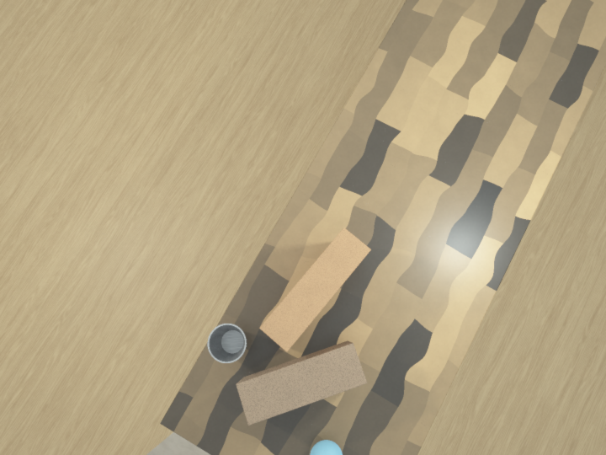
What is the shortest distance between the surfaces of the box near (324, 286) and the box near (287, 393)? 1 in
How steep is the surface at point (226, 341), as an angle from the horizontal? 1°
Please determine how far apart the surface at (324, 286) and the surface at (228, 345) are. 11 in
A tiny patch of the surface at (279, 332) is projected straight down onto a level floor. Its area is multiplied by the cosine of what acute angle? 0°
